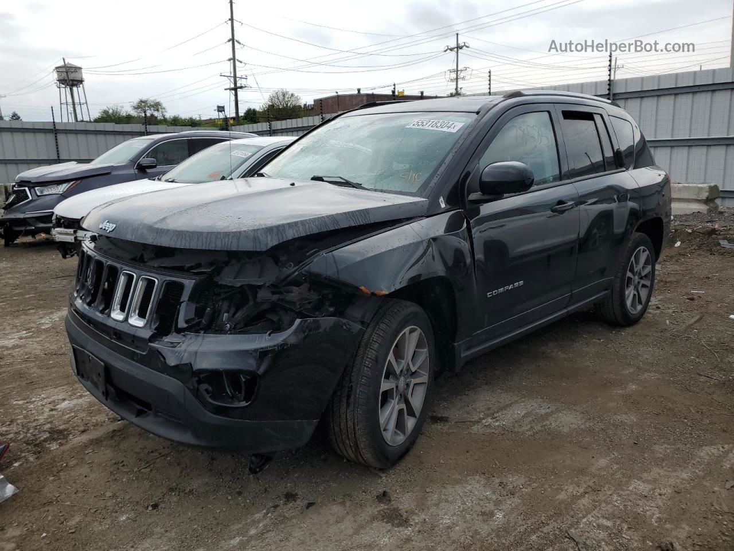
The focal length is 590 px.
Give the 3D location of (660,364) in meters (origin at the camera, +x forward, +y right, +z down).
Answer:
(4.30, 2.16, 0.65)

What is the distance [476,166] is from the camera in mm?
3264

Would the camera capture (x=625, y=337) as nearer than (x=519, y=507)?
No

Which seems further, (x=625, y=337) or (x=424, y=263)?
(x=625, y=337)

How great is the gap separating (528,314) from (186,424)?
224 cm

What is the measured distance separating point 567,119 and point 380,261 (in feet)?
7.49

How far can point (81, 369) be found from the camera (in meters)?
2.86

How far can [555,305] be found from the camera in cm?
395

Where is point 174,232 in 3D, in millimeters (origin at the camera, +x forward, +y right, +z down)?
(2369, -778, -173)

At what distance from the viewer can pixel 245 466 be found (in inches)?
116

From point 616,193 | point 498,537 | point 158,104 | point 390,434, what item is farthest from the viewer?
point 158,104

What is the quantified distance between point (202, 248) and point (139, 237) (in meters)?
0.36

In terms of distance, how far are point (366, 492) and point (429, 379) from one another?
2.17 ft

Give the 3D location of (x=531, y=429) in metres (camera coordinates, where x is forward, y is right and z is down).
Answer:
(3.33, 0.94, 0.87)

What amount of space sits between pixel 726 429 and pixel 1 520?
3699 mm

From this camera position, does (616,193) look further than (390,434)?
Yes

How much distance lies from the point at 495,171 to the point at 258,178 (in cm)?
143

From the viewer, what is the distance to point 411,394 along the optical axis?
296cm

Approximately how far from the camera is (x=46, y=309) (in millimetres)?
5895

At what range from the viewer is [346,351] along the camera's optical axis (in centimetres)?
251

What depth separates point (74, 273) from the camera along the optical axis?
7.53 meters

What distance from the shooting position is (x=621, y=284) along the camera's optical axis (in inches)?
188

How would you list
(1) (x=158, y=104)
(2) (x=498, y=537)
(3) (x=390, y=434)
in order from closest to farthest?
(2) (x=498, y=537), (3) (x=390, y=434), (1) (x=158, y=104)
